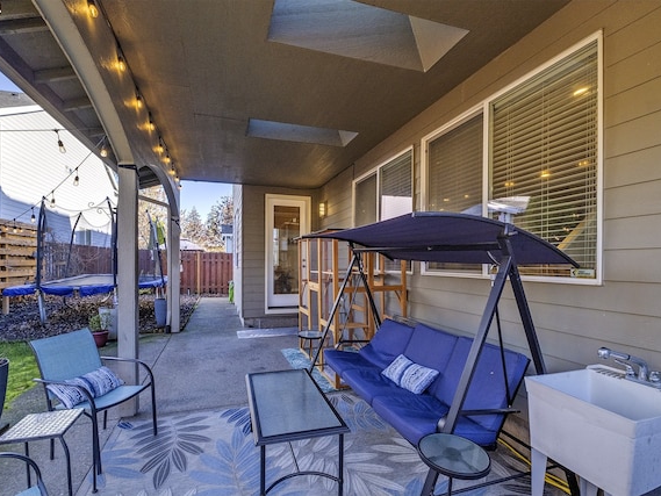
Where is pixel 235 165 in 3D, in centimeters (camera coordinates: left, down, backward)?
(166, -142, -542)

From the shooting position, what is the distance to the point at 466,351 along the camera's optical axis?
2.56m

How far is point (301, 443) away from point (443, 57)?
3327 mm

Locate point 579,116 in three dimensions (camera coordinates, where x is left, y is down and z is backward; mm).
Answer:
(-1586, -840, -2094)

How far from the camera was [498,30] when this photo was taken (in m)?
2.31

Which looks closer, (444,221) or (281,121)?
(444,221)

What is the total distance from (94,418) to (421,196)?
3428mm

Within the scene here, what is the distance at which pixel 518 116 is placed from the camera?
252 centimetres

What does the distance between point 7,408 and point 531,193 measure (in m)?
5.03

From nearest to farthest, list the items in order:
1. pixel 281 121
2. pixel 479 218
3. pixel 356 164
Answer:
1. pixel 479 218
2. pixel 281 121
3. pixel 356 164

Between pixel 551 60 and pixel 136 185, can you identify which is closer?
pixel 551 60

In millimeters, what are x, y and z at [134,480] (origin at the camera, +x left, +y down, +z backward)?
(1325, 1563, -2086)

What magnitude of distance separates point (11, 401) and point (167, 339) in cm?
258

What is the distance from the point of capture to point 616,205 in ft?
6.11

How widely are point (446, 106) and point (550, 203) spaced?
4.90 feet

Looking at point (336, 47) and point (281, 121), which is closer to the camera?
point (336, 47)

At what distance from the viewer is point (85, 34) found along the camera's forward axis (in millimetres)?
1894

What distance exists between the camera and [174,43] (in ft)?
7.80

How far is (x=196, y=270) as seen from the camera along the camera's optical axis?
465 inches

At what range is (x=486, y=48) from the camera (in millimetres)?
2504

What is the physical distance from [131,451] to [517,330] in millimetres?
3114

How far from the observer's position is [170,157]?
503cm

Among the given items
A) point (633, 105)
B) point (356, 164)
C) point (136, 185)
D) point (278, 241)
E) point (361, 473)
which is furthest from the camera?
point (278, 241)
